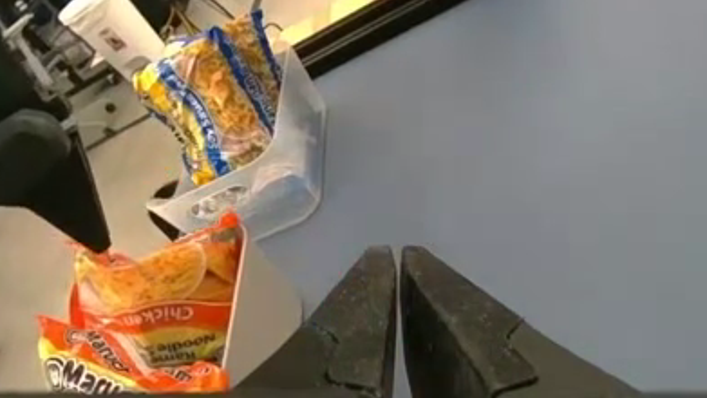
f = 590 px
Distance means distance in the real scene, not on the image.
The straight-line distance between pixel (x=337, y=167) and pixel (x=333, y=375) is 47.9 centimetres.
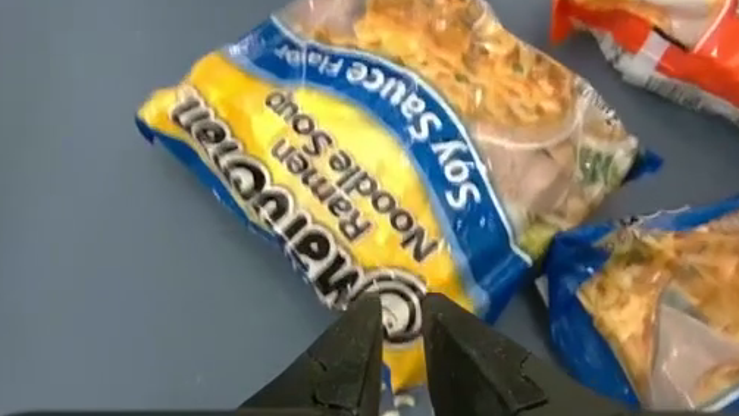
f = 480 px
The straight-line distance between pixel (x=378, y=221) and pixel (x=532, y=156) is 4.9 centimetres.
